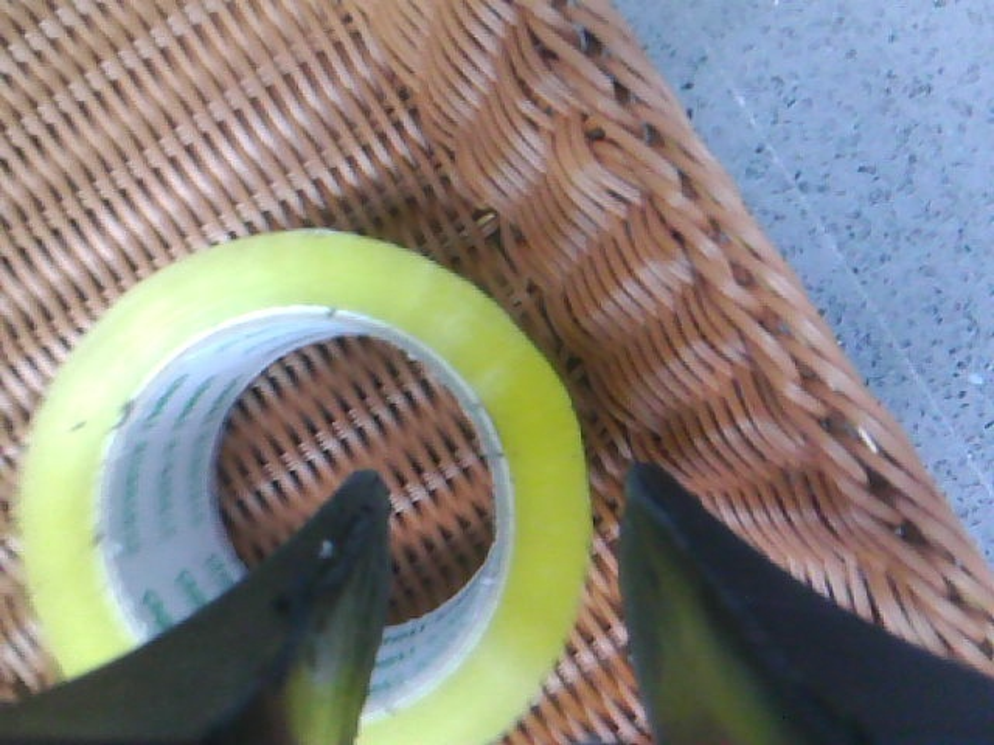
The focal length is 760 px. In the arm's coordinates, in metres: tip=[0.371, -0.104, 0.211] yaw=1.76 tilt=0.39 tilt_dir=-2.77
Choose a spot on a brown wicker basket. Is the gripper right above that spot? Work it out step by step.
Brown wicker basket: at (505, 138)
Spot straight below the gripper: (503, 517)
Offset right in the picture ≈ -0.004 m
Offset up in the picture ≈ 0.081 m
Picture right, in the arm's axes = (cos(yaw), sin(yaw)) = (cos(1.76), sin(1.76)) = (-0.188, 0.982)
Picture up, in the arm's axes = (-sin(yaw), cos(yaw)) = (-0.982, -0.188)
Move = offset right × picture right + offset up × picture up = -0.004 × (-0.188, 0.982) + 0.081 × (-0.982, -0.188) = (-0.079, -0.019) m
Target = tip + move = (0.371, -0.104) + (-0.079, -0.019) = (0.292, -0.123) m
Distance to move = √((-0.079)² + (-0.019)²) = 0.081 m
Lined up (within 0.02 m)? 0.081 ≥ 0.02, so no
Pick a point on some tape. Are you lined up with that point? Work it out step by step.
Tape: at (126, 551)
Spot straight below the gripper: (503, 517)
Offset right in the picture ≈ -0.075 m
Offset up in the picture ≈ -0.011 m
Picture right, in the arm's axes = (cos(yaw), sin(yaw)) = (cos(1.76), sin(1.76)) = (-0.188, 0.982)
Picture up, in the arm's axes = (-sin(yaw), cos(yaw)) = (-0.982, -0.188)
Move = offset right × picture right + offset up × picture up = -0.075 × (-0.188, 0.982) + (-0.011) × (-0.982, -0.188) = (0.025, -0.072) m
Target = tip + move = (0.371, -0.104) + (0.025, -0.072) = (0.396, -0.176) m
Distance to move = √(0.025² + (-0.072)²) = 0.076 m
Lined up (within 0.02 m)? 0.076 ≥ 0.02, so no
